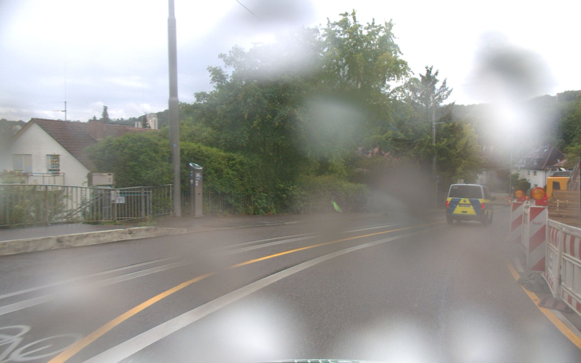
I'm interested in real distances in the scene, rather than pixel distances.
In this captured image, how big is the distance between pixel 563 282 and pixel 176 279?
5.48 meters

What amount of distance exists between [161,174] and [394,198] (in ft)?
91.3

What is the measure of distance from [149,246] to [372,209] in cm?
2365

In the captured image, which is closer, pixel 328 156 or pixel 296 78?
pixel 296 78

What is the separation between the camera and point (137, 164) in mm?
15512

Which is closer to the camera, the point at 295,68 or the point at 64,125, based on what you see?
the point at 295,68

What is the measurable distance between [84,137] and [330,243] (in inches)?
1251

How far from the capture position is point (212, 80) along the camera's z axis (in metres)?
25.3

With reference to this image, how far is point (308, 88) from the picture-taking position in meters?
21.6

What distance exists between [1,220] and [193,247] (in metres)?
5.96

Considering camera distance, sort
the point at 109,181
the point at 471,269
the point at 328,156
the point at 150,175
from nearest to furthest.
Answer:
the point at 471,269
the point at 109,181
the point at 150,175
the point at 328,156

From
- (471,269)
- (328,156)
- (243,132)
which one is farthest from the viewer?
(328,156)

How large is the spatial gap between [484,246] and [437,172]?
3779 centimetres

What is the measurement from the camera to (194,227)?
576 inches

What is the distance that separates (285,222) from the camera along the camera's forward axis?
60.1 ft

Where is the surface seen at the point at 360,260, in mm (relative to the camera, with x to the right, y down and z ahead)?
(1306, 1557, 9750)

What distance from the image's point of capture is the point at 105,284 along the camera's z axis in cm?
661

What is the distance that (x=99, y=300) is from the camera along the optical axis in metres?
5.81

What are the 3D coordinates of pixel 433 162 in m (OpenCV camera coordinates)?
(14.28, -1.59, 50.46)

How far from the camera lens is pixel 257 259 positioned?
9.37m

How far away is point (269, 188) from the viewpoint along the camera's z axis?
72.9 ft

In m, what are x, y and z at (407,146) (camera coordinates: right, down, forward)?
(12.02, -3.30, 52.32)
